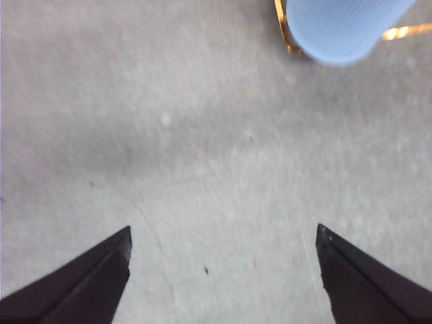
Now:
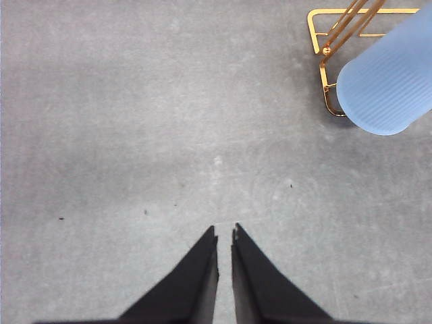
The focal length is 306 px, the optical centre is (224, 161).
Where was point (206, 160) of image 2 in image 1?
[152, 119]
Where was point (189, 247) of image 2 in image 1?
[143, 215]
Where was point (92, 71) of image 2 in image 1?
[9, 31]
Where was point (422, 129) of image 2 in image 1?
[397, 57]
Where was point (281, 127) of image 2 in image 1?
[235, 73]
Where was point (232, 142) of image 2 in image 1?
[180, 96]
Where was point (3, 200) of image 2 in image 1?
out of view
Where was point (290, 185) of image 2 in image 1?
[249, 138]
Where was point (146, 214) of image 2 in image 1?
[93, 186]
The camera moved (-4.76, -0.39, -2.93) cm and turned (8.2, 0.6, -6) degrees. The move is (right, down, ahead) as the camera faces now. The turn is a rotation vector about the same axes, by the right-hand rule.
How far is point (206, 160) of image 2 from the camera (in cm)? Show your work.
In image 1: (152, 119)
Lens distortion: small
With the camera's turn undone = (152, 119) rotated by (-8.2, -0.6, 6) degrees = (152, 156)
Disparity in x = 152 − 206 = -54 px
Pixels from centre = 152 − 224 = -72 px
Depth = (focal length × move right − pixels from centre × move ahead) / disparity = (306 × (-4.76) − (-72) × (-2.93)) / (-54) = (-1456.56 − 210.96) / (-54) = -1667.52 / (-54) = 30.9 cm
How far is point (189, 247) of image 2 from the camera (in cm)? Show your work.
In image 1: (143, 215)
Lens distortion: small
With the camera's turn undone = (143, 215) rotated by (-8.2, -0.6, 6) degrees = (129, 252)
Disparity in x = 129 − 189 = -60 px
Pixels from centre = 129 − 224 = -95 px
Depth = (focal length × move right − pixels from centre × move ahead) / disparity = (306 × (-4.76) − (-95) × (-2.93)) / (-60) = (-1456.56 − 278.35) / (-60) = -1734.91 / (-60) = 28.9 cm
